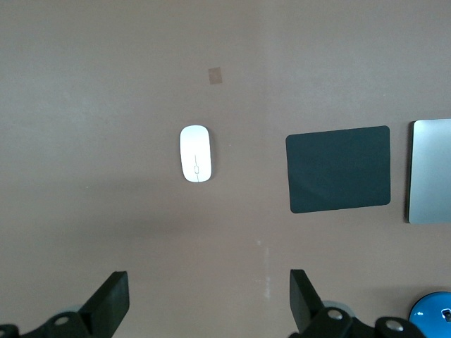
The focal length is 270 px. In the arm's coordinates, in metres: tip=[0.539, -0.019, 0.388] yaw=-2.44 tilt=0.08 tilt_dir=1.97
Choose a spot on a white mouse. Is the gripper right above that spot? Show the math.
White mouse: at (194, 137)
Going straight down, the gripper lands at: (227, 170)
Error right in the image ≈ -0.062 m
Error up in the image ≈ 0.067 m
Image right, in the arm's axes = (cos(yaw), sin(yaw)) = (cos(-2.44), sin(-2.44)) = (-0.764, -0.645)
Image up, in the arm's axes = (-sin(yaw), cos(yaw)) = (0.645, -0.764)
Move = error right × image right + error up × image up = -0.062 × (-0.764, -0.645) + 0.067 × (0.645, -0.764) = (0.091, -0.011) m
New position = tip + move = (0.539, -0.019) + (0.091, -0.011) = (0.630, -0.030) m
Distance to move = √(0.091² + (-0.011)²) = 0.092 m
Lined up (within 0.02 m)? 0.092 ≥ 0.02, so no
